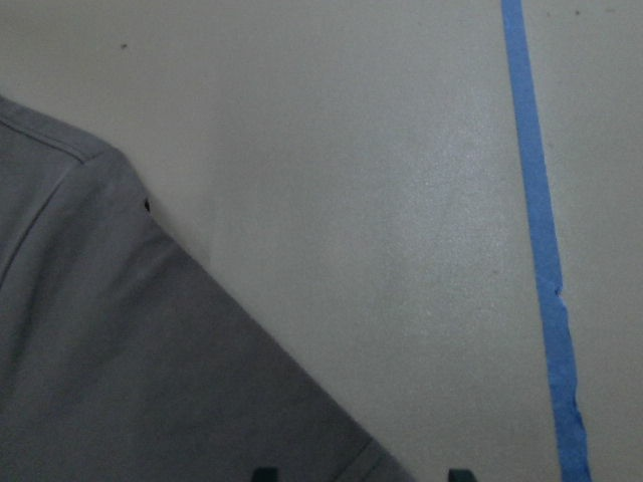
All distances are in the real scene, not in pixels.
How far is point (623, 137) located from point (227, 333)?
7.61 inches

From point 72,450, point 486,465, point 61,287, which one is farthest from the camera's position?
point 61,287

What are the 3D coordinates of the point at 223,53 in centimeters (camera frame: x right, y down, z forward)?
(-5.5, -10.3, 25.8)

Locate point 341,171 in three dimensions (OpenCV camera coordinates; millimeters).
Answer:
(9, -32, 218)

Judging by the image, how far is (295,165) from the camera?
0.729 feet

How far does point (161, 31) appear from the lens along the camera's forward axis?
0.272 meters

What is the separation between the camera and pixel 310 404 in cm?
17.7

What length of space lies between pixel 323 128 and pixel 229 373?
12.3cm

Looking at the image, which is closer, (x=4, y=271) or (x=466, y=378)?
(x=466, y=378)

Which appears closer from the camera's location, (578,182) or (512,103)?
(578,182)

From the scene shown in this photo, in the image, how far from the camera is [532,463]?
16.0cm

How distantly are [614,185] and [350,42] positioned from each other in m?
0.147

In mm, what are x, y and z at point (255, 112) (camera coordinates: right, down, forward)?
(-34, -65, 238)

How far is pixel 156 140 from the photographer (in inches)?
9.45

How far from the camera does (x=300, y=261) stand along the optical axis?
0.662ft

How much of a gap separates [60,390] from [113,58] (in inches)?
7.24

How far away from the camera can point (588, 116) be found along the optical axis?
0.212 meters

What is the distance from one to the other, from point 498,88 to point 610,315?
0.379ft

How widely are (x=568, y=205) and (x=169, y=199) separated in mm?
180

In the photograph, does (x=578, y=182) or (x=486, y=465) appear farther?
(x=578, y=182)

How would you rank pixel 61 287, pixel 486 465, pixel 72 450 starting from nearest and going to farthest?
1. pixel 486 465
2. pixel 72 450
3. pixel 61 287

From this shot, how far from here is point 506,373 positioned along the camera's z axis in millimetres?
173

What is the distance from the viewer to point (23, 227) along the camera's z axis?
22.6 centimetres
